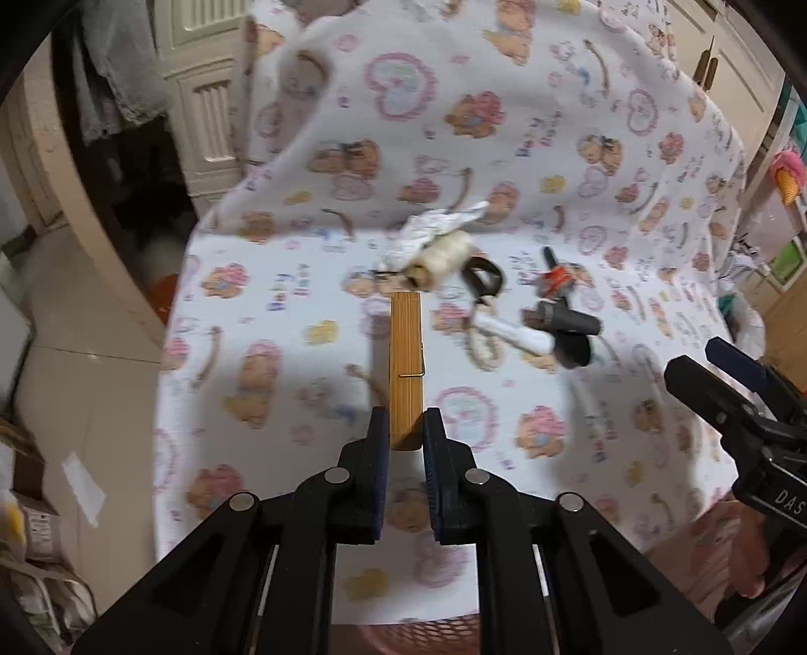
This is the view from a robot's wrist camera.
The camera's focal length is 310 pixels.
I'm wondering whether the wooden clip is less wide than 3cm. True or false?
True

How big is the wooden clip along its longest side? I need it in cm. Round it.
7cm

Range to the bear-print cloth? I need it in cm. Round it.
12cm

Camera-to-small white tube located at 536,342 range? I need it in cm. Round it.
17cm

